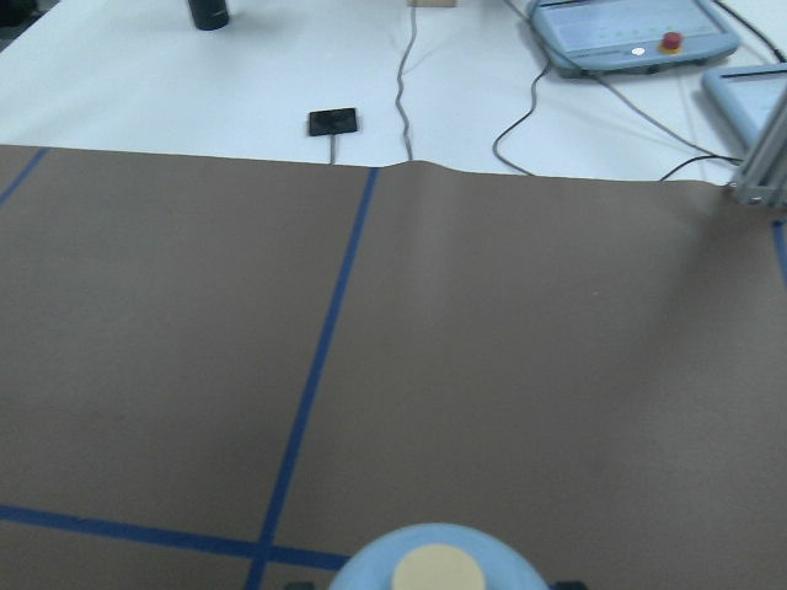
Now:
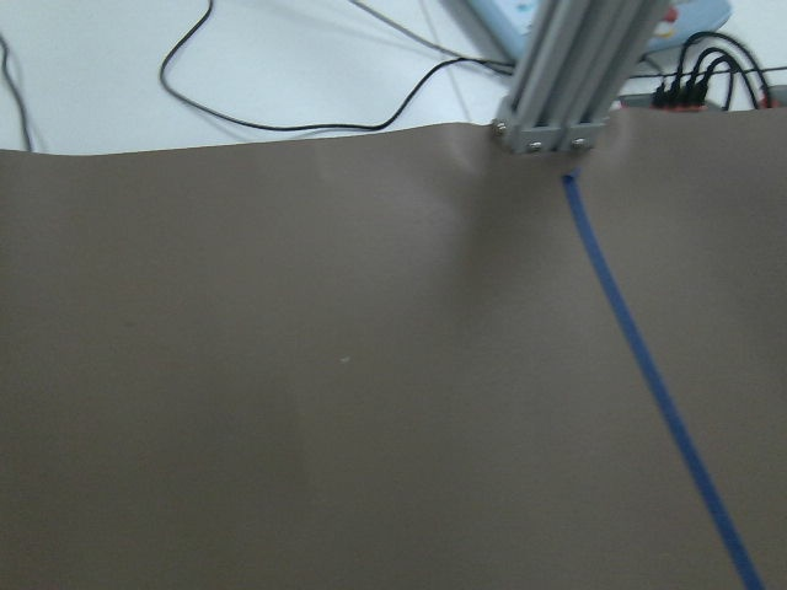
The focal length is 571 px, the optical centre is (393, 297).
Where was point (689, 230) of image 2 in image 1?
[691, 288]
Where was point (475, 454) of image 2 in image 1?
[514, 388]
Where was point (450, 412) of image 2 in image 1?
[502, 364]
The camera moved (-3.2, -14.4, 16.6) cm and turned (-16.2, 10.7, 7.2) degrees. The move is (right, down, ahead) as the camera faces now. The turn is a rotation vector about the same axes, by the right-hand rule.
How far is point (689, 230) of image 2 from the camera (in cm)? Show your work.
In image 1: (691, 288)
Lens distortion: small
With the camera's turn undone = (691, 288) rotated by (16.2, -10.7, -7.2) degrees = (564, 98)
Shift in y = 98 - 230 = -132 px
Pixels from centre = 98 - 297 = -199 px
Depth = (focal length * move down - pixels from centre * move ahead) / shift = (571 * (-14.4) - (-199) * 16.6) / (-132) = (-8222.4 - (-3303.4)) / (-132) = -4919 / (-132) = 37.3 cm
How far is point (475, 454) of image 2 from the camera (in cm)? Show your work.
In image 1: (514, 388)
Lens distortion: small
With the camera's turn undone = (514, 388) rotated by (16.2, -10.7, -7.2) degrees = (405, 216)
Shift in y = 216 - 454 = -238 px
Pixels from centre = 216 - 297 = -81 px
Depth = (focal length * move down - pixels from centre * move ahead) / shift = (571 * (-14.4) - (-81) * 16.6) / (-238) = (-8222.4 - (-1344.6)) / (-238) = -6877.8 / (-238) = 28.9 cm
